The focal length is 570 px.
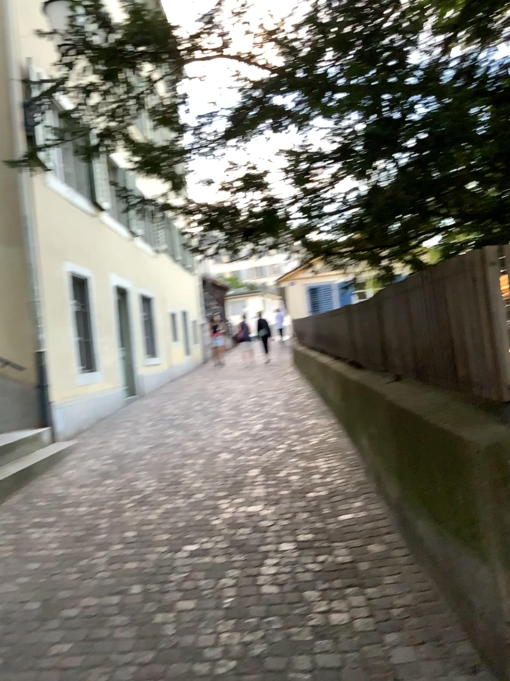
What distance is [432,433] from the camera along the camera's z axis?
2.47 meters

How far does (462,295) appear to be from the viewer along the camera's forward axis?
2.55 m

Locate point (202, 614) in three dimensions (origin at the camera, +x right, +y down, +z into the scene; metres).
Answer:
(-0.25, 1.37, 2.78)

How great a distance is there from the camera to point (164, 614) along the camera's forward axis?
2.79 metres

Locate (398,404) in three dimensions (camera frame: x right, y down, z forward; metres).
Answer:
(0.76, 0.38, 3.01)

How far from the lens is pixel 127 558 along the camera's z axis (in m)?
3.45

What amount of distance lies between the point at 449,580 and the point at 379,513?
1.35 meters

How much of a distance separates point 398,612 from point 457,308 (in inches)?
55.9

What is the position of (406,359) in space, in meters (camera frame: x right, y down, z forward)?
(0.86, 0.15, 3.22)

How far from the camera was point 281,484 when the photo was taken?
184 inches

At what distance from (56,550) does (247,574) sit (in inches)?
51.9

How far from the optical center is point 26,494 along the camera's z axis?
4.69 m

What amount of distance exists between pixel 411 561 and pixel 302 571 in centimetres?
59

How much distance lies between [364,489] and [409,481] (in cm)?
139

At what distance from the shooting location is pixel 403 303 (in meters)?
3.07

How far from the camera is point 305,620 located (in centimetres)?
265

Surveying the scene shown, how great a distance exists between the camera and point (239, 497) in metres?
4.43
